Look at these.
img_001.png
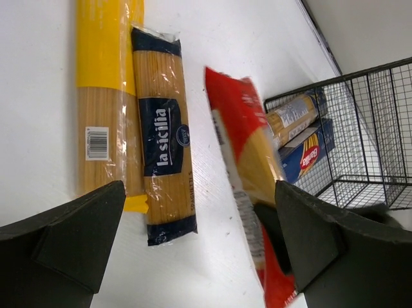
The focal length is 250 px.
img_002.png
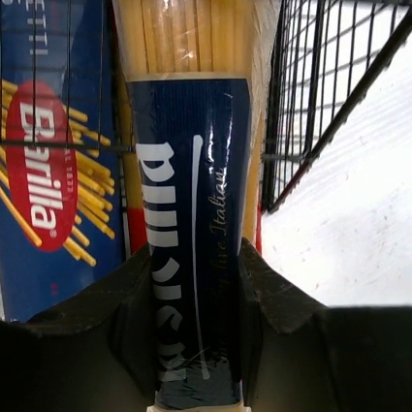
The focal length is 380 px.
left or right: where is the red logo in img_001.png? Right
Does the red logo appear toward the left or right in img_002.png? Left
